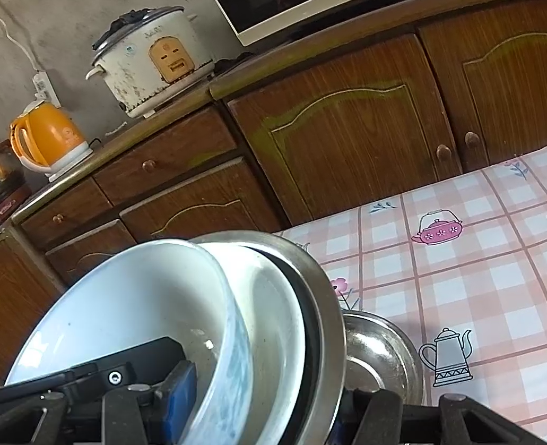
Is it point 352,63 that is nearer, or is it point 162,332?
point 162,332

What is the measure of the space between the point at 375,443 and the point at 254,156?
0.732 meters

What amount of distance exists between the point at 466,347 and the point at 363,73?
468 mm

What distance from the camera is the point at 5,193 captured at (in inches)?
43.40

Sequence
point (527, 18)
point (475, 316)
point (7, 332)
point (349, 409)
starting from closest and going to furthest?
point (349, 409) → point (475, 316) → point (527, 18) → point (7, 332)

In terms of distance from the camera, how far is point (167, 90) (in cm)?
85.6

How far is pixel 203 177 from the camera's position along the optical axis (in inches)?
31.57

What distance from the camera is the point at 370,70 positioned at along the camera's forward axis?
61.0 cm

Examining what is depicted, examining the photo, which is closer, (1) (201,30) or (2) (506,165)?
(2) (506,165)

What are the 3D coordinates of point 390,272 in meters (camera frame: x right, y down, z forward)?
(0.134, 0.055, 0.438)

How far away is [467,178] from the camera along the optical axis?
510mm

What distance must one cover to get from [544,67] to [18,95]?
166.6cm

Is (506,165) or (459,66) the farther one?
(459,66)

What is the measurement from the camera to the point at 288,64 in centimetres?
62.7

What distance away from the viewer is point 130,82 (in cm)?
84.8

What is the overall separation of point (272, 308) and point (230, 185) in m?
0.686

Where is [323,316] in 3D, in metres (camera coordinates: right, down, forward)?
(0.016, 0.028, 0.118)

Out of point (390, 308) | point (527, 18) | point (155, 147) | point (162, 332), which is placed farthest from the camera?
point (155, 147)

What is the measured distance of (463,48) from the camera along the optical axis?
1.789 ft

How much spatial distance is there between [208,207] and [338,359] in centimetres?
75.3

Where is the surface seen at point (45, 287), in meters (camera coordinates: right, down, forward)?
(-0.695, 0.182, 1.057)

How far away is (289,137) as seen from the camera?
2.326 feet

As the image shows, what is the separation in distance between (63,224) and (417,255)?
89.4cm
